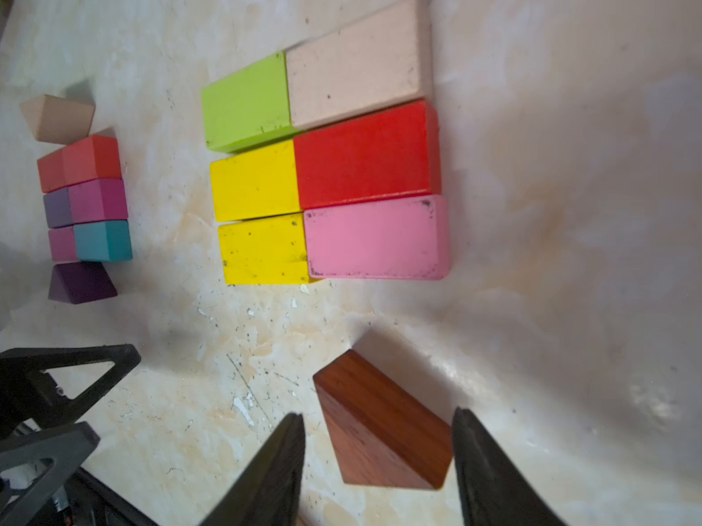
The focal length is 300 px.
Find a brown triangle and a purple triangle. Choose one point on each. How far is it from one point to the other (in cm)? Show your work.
Brown triangle: pixel (380, 426), depth ≈ 11.5 cm
Purple triangle: pixel (82, 282), depth ≈ 24.9 cm
Gap across the image ≈ 24.9 cm
Depth gap = 24.9 - 11.5 = 13.4 cm
Distance = sqrt(gap across the image^2 + depth gap^2) = sqrt(24.9^2 + 13.4^2) = 28.3 cm
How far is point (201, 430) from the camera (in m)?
0.22
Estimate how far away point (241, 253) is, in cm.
15.8
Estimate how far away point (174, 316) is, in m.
0.22
